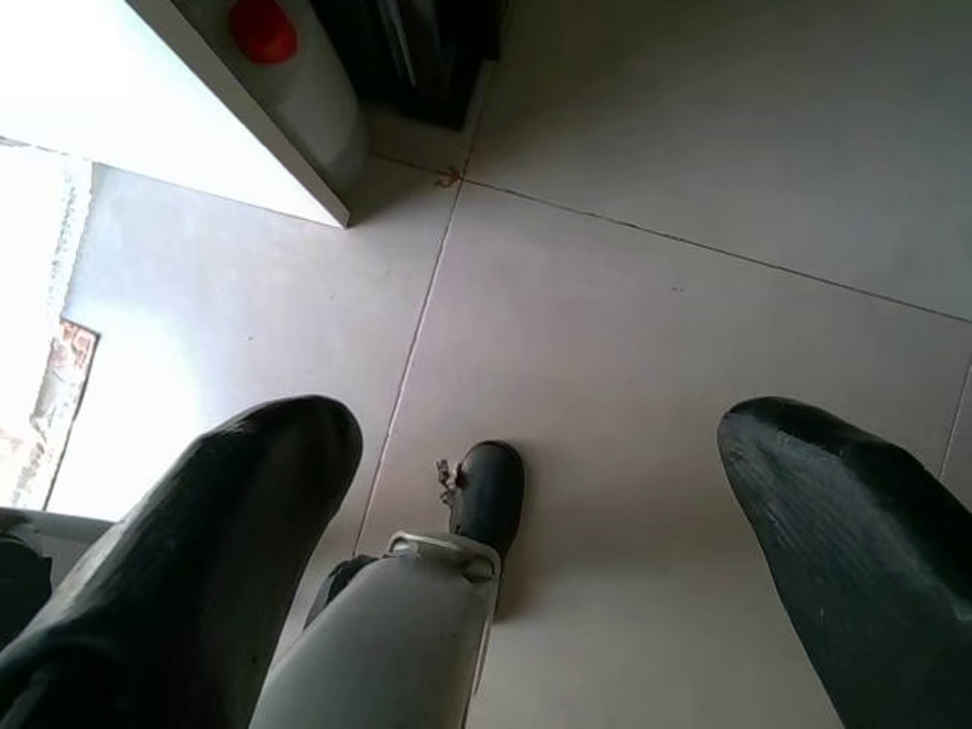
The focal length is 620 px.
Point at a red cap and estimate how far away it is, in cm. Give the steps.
Position in the image: (266, 29)
Endpoints: (231, 32), (296, 32)
Size in pixels = 296 - 231 = 65 px
Actual size ≈ 4.8 cm
Depth = focal length · actual size / size in pixels = 620 · 4.8 / 65 = 45.8 cm
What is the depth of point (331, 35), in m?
0.529
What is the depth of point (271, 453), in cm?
7.5
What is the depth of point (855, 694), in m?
0.073
